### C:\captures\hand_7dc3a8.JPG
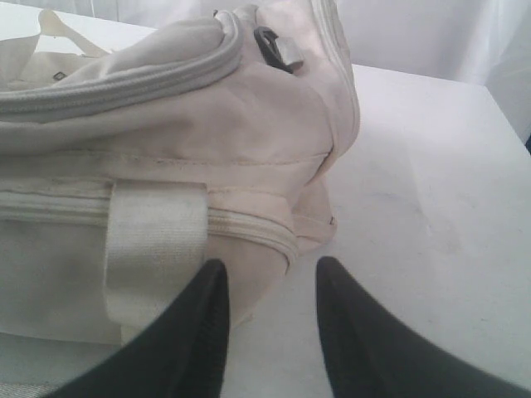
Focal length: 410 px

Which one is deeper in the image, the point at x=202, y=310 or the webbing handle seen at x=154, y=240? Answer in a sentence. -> Comparing how far the webbing handle seen at x=154, y=240 and the point at x=202, y=310 are from the camera, the farther is the webbing handle seen at x=154, y=240.
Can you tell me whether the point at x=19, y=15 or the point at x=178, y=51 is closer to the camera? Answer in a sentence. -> Comparing the point at x=19, y=15 with the point at x=178, y=51, the nearer to the camera is the point at x=178, y=51.
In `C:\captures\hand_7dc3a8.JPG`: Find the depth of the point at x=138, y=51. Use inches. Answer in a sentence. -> The point at x=138, y=51 appears at a camera distance of 6.9 in.
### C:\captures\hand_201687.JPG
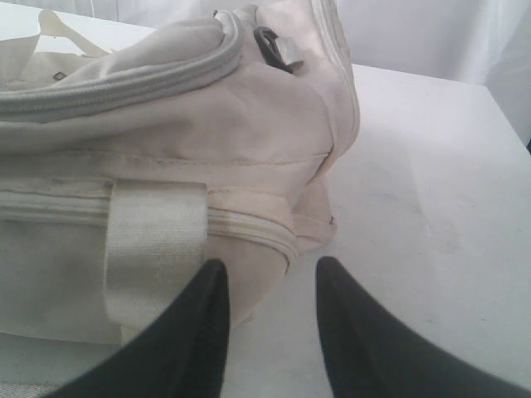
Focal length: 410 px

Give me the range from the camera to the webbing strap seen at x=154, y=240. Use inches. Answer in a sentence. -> Looking through the camera, the webbing strap seen at x=154, y=240 is about 6.8 in away.
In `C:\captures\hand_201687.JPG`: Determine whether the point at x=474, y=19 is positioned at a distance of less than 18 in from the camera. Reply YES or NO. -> NO
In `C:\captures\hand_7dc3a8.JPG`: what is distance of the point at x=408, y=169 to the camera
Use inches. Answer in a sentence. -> The point at x=408, y=169 lies at roughly 18.3 in from the camera.
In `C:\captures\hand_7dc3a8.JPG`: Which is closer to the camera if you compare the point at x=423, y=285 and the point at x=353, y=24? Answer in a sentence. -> Comparing the point at x=423, y=285 and the point at x=353, y=24, the smaller distance from the camera belongs to the point at x=423, y=285.
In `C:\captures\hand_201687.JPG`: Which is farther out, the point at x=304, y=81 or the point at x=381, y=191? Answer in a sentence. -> Comparing the point at x=304, y=81 with the point at x=381, y=191, the object at greater depth is the point at x=381, y=191.
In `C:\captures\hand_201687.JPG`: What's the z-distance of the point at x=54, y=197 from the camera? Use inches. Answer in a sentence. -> From where the picture was taken, the point at x=54, y=197 is about 6.8 in away.
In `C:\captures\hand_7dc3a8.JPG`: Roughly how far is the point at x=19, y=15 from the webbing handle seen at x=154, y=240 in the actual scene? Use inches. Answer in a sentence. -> Measured point to point, the point at x=19, y=15 and the webbing handle seen at x=154, y=240 are 27.8 in apart.
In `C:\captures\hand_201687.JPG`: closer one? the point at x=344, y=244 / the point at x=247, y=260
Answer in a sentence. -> Comparing how far the point at x=344, y=244 and the point at x=247, y=260 are from the camera, the nearer is the point at x=247, y=260.
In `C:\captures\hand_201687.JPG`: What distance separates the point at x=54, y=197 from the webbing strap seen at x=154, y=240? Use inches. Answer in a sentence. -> The direct distance between the point at x=54, y=197 and the webbing strap seen at x=154, y=240 works out to 1.8 in.
